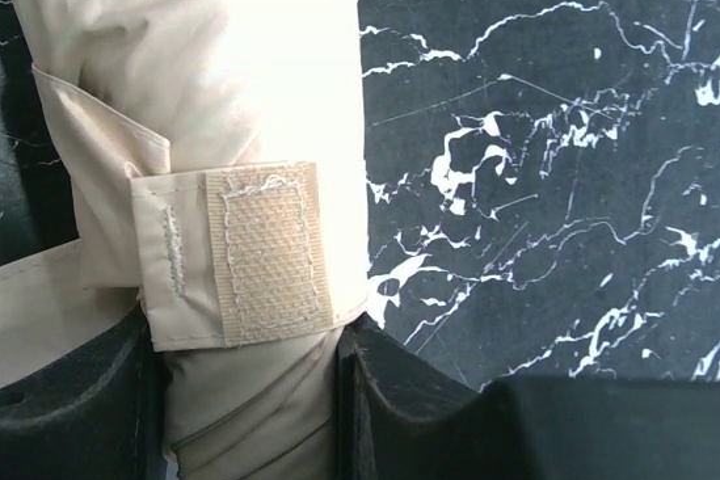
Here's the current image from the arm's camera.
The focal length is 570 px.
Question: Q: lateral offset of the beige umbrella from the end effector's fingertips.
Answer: left: 0.8 cm

